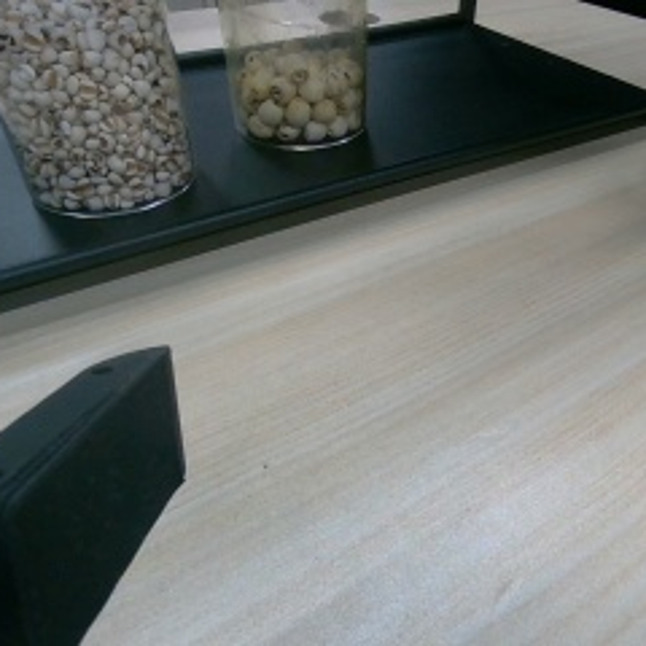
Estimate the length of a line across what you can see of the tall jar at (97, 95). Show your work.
Real span ≈ 5.9 cm
Edges: (2, 115), (179, 79)
Span in pixels = √((179 - 2)² + (115 - 79)²) = 181 px
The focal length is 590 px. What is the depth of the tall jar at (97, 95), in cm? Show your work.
Depth = focal length × real span / span in pixels = 590 × 5.9 / 181 = 19.2 cm
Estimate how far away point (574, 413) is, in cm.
17.1
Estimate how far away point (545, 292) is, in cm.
21.6
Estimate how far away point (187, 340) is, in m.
0.186
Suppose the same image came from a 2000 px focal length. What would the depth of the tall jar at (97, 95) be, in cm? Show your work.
Depth = focal length × real span / span in pixels = 2000 × 5.9 / 181 = 65.2 cm
